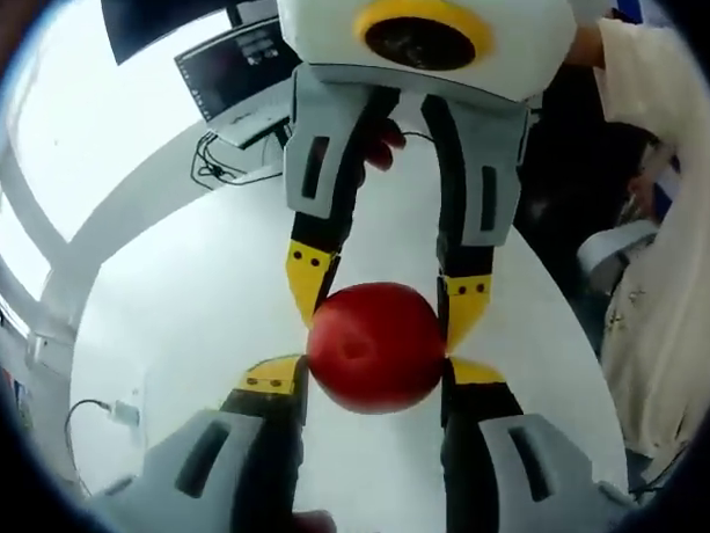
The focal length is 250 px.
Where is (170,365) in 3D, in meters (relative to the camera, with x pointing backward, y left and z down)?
(-0.254, 0.263, 0.144)

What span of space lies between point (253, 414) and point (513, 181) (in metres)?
0.131

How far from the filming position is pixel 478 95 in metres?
0.060

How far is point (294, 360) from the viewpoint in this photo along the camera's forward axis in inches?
4.09

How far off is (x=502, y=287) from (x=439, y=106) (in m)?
0.195

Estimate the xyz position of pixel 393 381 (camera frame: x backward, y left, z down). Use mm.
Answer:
(-98, -16, 51)

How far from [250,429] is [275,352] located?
0.196 metres

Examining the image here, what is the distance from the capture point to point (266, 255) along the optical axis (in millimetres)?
326

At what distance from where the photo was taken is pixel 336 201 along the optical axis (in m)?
0.108

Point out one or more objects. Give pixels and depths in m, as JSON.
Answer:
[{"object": "tomato", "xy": [375, 348], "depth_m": 0.101}, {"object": "white tabletop", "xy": [160, 325], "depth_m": 0.304}]

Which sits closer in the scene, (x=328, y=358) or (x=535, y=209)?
(x=328, y=358)

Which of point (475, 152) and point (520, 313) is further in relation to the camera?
point (520, 313)

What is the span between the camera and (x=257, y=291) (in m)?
0.293

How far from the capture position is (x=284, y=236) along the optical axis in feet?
1.115

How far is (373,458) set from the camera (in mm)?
157

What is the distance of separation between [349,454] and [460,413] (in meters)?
0.152

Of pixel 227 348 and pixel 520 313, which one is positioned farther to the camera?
pixel 227 348

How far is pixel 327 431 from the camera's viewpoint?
17.9cm
